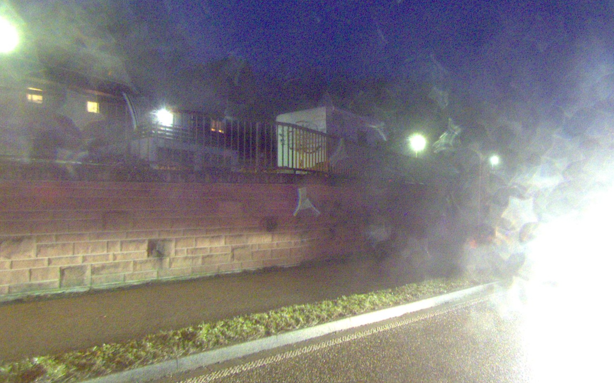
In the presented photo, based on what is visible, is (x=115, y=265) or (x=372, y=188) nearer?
(x=115, y=265)

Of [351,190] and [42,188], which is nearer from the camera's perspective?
[42,188]

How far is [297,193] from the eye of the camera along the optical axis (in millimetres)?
8084

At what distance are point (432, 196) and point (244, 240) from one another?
10444 mm

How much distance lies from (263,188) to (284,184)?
46cm

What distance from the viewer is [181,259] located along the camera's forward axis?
6676 millimetres

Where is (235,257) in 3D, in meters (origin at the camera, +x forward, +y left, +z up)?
(7.21, 1.27, -1.12)

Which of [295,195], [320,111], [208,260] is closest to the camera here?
[208,260]

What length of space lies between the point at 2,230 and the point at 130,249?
155 cm

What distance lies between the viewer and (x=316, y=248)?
855 cm

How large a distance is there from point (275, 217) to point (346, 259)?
1996mm

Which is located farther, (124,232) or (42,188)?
(124,232)

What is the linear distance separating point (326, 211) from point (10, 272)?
562 cm

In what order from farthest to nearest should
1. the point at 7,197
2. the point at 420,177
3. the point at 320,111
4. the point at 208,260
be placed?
the point at 420,177 → the point at 320,111 → the point at 208,260 → the point at 7,197

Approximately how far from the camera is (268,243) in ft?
25.0

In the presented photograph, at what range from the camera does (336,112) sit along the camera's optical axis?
559 inches

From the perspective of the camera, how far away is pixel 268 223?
7620 millimetres

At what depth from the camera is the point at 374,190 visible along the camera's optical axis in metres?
11.3

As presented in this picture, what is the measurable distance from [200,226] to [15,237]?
2.46 m

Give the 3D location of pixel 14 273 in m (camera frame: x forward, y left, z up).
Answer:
(5.42, 3.77, -1.03)

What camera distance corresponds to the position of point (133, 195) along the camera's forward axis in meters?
6.33

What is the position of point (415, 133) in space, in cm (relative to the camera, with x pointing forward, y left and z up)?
(6491, -1790, 922)

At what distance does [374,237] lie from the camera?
1095 cm
